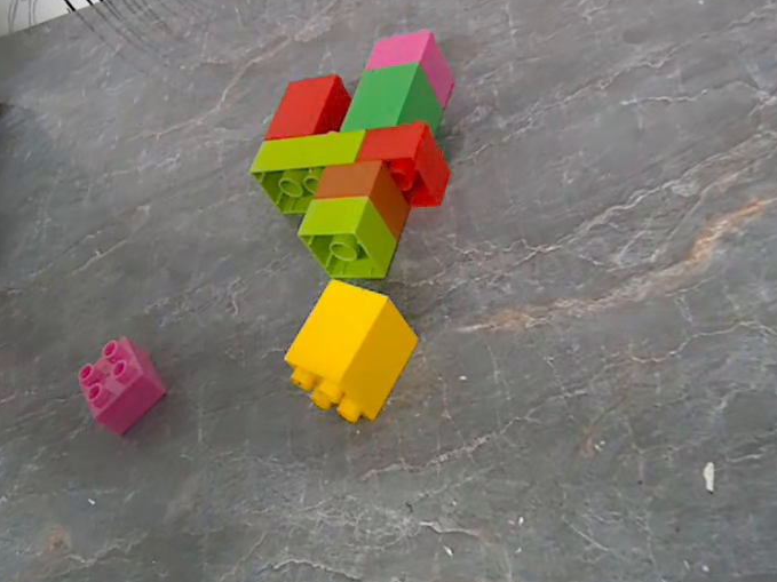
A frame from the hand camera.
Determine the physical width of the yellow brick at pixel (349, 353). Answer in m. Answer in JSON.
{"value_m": 0.04}
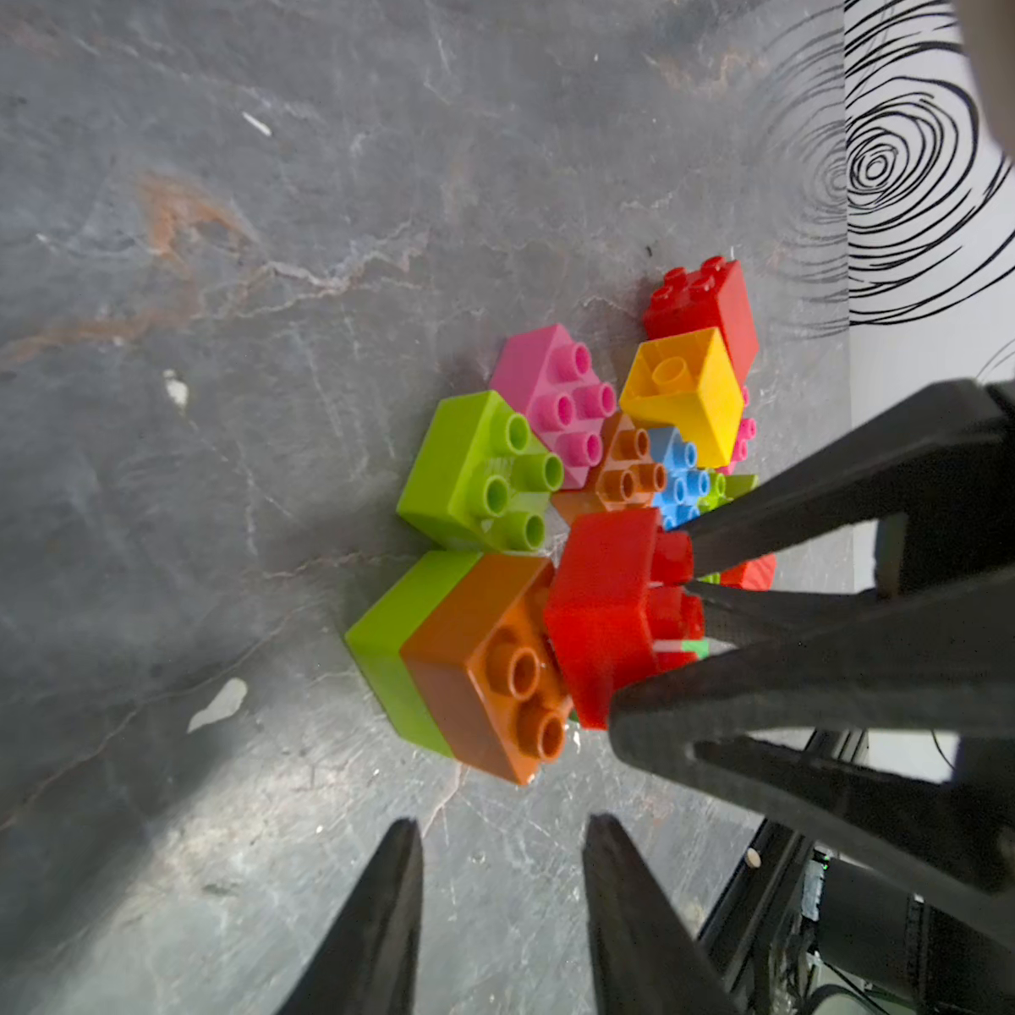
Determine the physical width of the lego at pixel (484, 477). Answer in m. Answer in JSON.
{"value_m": 0.04}
